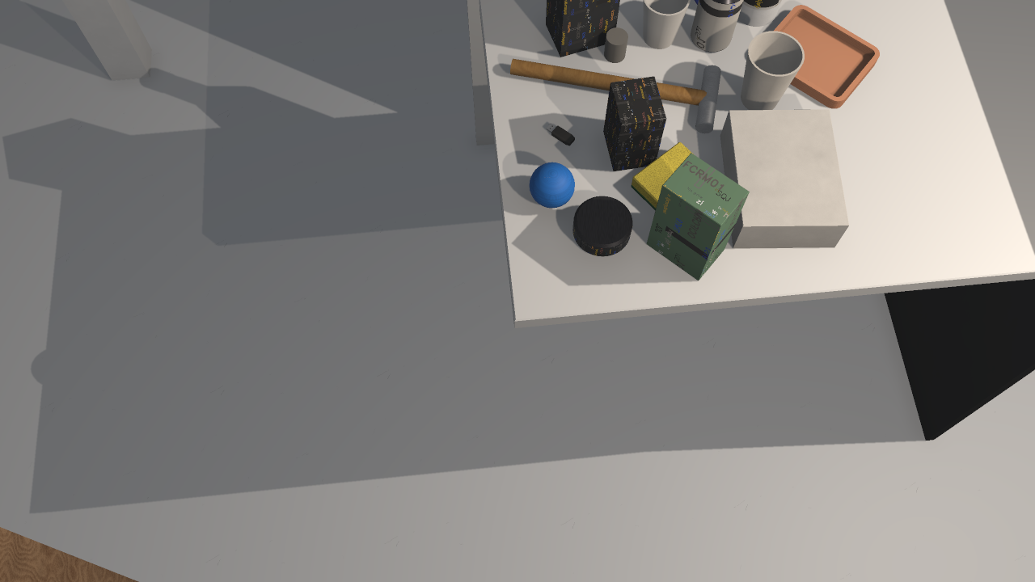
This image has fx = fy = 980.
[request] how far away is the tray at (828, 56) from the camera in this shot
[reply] approximately 5.1 feet
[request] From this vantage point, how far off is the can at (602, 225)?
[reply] approximately 4.6 feet
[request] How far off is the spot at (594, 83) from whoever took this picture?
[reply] approximately 5.0 feet
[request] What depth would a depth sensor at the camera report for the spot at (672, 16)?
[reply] approximately 4.9 feet
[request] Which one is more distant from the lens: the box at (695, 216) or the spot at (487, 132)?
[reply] the spot at (487, 132)
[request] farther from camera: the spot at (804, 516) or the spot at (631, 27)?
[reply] the spot at (804, 516)
